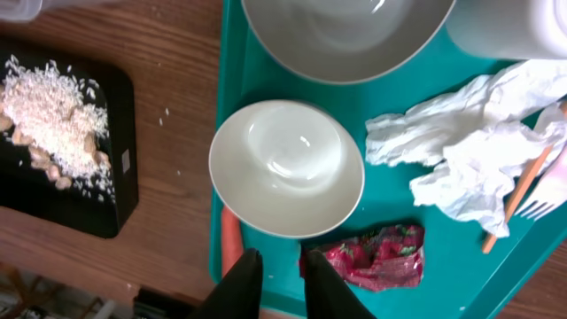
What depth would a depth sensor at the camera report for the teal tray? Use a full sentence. The camera is separated from the teal tray by 28.9 cm.
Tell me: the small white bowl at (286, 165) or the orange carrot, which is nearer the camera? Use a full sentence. Of the two, the small white bowl at (286, 165) and the orange carrot, the one nearest the camera is the small white bowl.
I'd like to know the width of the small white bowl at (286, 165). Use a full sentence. Measured across, the small white bowl at (286, 165) comes to 11.7 cm.
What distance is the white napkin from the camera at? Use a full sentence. In this image, the depth of the white napkin is roughly 20.1 cm.
